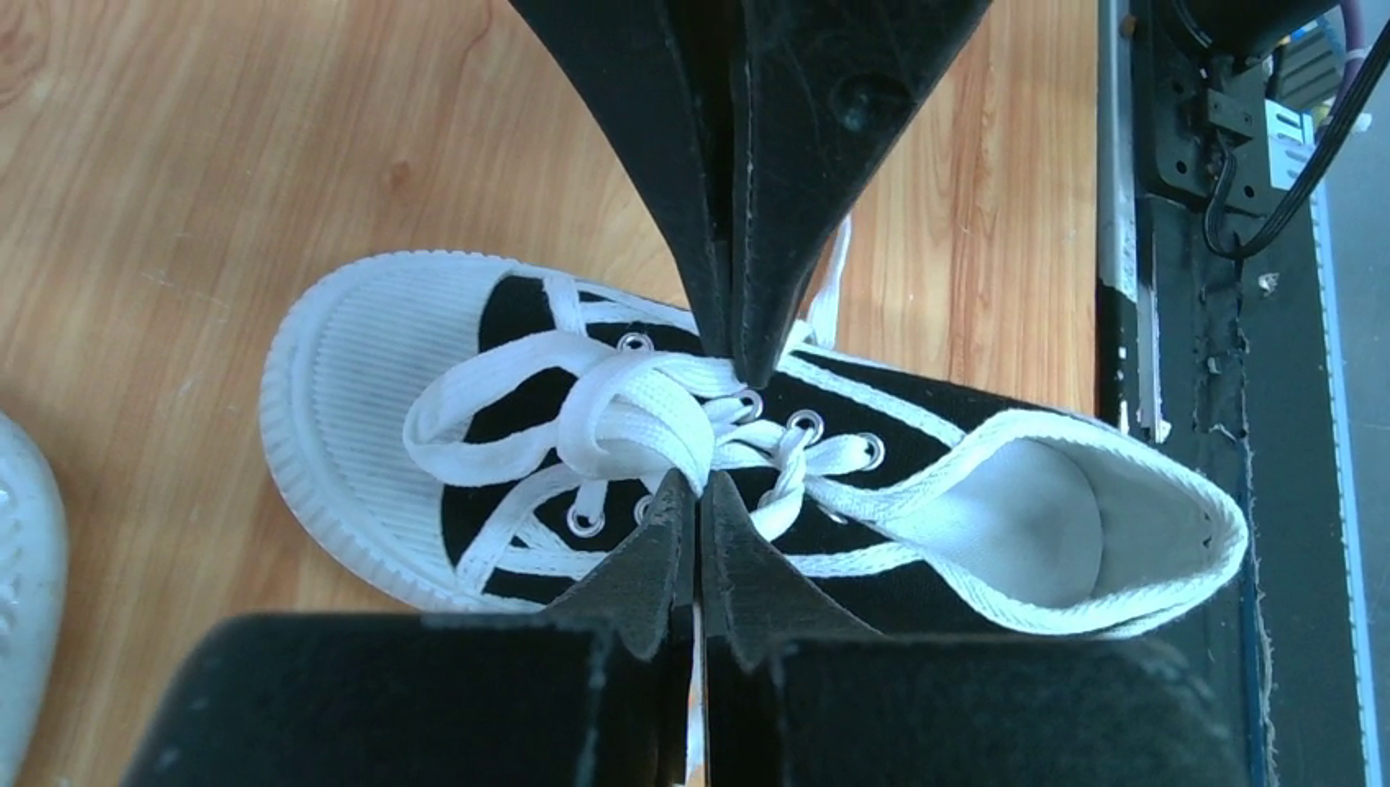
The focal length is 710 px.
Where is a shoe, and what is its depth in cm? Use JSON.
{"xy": [489, 394], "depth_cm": 15.0}
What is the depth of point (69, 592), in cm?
16.7
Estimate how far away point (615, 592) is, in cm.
8.4
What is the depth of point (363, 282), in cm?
16.3
